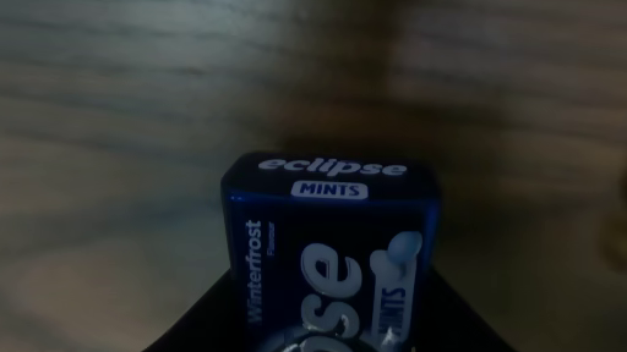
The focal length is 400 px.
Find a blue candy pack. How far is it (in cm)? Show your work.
Pixel: (333, 216)
Edge pixels: (230, 255), (430, 255)
Size in the image = 430 − 230 = 200 px
Real size ≈ 3.4 cm
Depth = focal length × real size ÷ size in the image = 400 × 3.4 ÷ 200 = 6.8 cm
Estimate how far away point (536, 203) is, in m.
0.105
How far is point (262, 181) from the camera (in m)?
0.068
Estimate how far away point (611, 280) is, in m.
0.112
